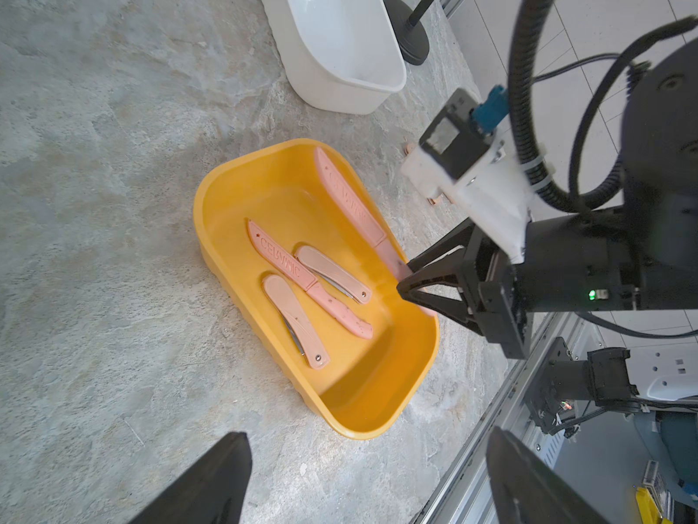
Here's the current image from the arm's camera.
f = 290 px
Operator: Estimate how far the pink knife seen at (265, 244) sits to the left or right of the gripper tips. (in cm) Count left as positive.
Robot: 10.3
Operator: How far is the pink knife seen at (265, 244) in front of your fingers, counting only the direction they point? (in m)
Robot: 0.203
